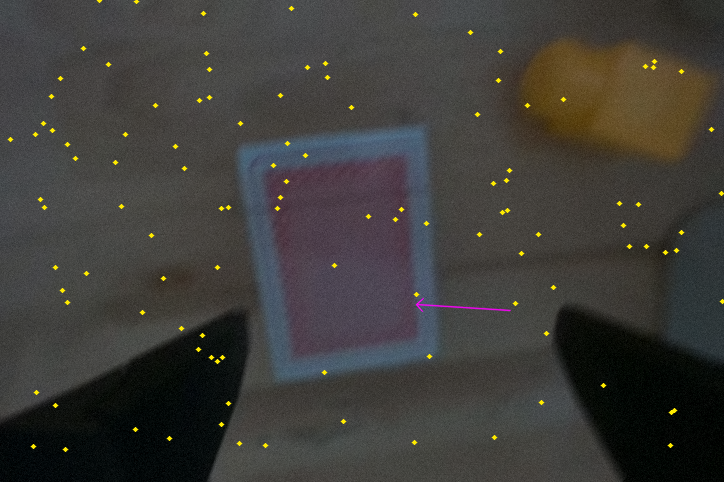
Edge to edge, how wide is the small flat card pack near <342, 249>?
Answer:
approximately 7.5 centimetres
